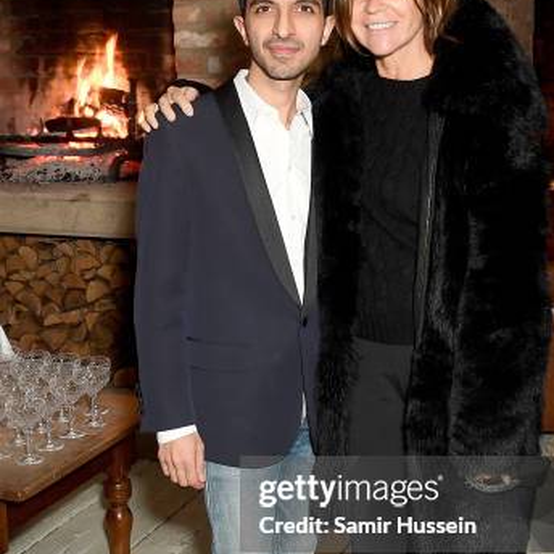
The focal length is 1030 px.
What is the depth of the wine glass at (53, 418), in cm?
269.7
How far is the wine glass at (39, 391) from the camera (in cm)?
276.7
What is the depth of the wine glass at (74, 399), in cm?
276.6
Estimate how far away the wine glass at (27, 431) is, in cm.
256.8
